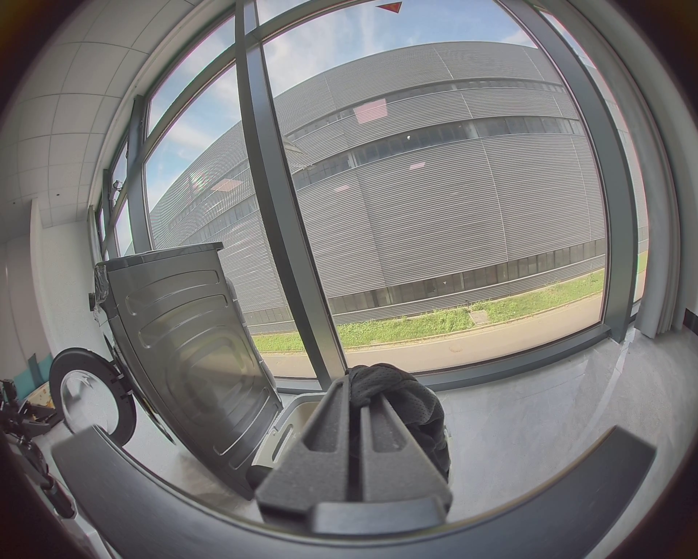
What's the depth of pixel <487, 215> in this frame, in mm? About 521mm
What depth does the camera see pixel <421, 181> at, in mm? About 545mm
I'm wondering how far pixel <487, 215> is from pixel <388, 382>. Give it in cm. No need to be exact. About 67cm
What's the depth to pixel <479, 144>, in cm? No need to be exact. About 46cm
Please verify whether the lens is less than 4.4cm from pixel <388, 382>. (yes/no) No
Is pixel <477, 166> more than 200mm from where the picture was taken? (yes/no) Yes
